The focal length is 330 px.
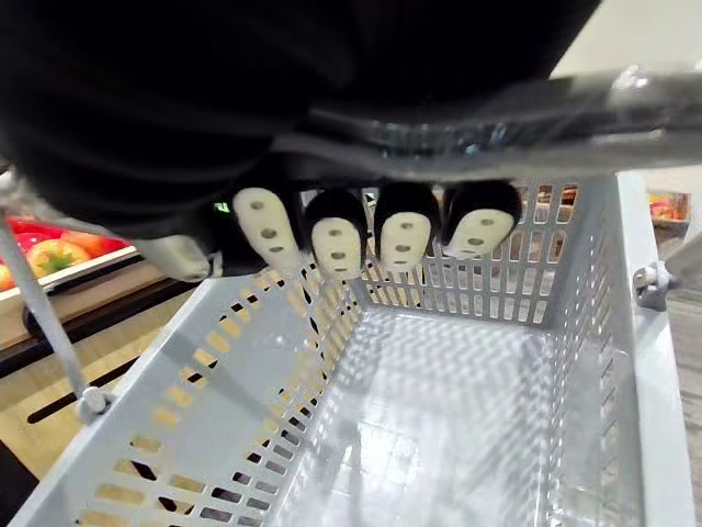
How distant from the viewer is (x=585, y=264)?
8.78 inches

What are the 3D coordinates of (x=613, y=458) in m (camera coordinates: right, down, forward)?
(0.095, 0.064, 0.115)

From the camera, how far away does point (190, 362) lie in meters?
0.194

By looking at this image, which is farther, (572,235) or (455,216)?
(572,235)

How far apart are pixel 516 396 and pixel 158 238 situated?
0.306 metres

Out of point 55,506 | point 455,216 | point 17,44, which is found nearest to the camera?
point 17,44

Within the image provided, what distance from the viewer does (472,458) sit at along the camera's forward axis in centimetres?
26.4

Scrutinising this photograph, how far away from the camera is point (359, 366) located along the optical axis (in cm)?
34.3

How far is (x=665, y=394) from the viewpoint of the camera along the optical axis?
0.330 ft

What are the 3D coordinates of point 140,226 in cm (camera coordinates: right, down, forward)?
(-4.3, -1.1, 7.0)

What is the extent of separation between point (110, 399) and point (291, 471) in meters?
0.171

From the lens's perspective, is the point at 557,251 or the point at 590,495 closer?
the point at 590,495

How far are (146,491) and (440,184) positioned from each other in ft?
0.631

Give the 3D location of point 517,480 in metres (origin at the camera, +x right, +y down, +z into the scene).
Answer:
(0.131, 0.153, 0.247)

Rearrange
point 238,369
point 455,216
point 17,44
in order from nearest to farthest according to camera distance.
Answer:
point 17,44
point 455,216
point 238,369

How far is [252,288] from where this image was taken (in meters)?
0.242

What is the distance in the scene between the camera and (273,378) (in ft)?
0.875

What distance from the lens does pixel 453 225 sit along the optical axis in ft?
0.276

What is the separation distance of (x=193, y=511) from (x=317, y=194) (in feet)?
0.797

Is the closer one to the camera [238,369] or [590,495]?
[590,495]

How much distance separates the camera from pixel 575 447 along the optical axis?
0.177 metres

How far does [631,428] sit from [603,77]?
110 millimetres

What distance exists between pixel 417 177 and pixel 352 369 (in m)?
0.301
